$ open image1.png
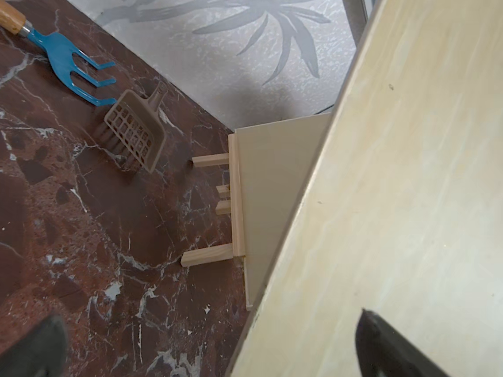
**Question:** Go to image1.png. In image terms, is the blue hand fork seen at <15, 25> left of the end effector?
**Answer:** yes

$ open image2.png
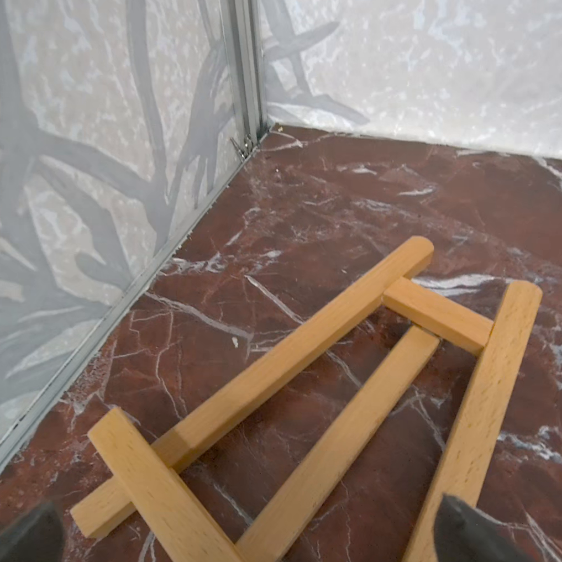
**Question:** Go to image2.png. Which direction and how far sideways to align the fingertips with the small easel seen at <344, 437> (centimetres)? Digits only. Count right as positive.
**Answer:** 5.5

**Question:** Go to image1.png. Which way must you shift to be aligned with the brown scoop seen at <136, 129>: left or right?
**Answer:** left

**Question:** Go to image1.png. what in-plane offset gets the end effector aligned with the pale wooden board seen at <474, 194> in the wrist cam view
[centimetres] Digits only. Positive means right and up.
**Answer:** 14.3, 0.0

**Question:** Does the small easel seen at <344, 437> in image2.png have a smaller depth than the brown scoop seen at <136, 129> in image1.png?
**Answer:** yes

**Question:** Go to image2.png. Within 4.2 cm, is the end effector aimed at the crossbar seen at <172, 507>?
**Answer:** no

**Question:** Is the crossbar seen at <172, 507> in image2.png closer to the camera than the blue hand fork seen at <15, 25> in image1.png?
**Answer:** yes

